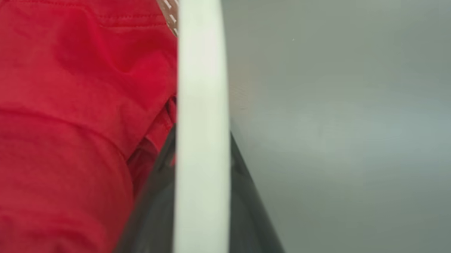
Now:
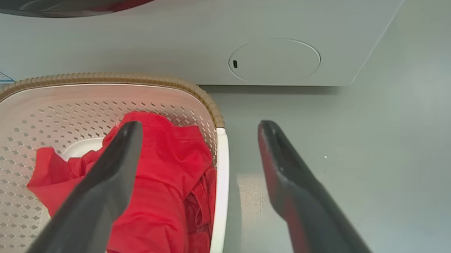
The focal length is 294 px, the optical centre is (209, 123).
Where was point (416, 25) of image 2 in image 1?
out of view
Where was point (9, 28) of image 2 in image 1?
out of view
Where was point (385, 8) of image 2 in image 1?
out of view
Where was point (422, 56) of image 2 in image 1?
out of view
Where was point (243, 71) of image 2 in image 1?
out of view
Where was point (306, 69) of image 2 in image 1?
out of view
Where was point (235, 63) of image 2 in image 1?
out of view
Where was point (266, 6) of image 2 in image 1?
out of view
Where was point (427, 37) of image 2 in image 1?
out of view
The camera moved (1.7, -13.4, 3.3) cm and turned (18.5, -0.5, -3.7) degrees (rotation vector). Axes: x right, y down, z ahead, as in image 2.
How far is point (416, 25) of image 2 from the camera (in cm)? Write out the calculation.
Match in image 1: out of view, so can't triangulate
Depth by eye: about 45.0 cm
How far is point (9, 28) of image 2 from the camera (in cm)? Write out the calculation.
Match in image 1: out of view, so can't triangulate
Depth by eye: about 35.0 cm
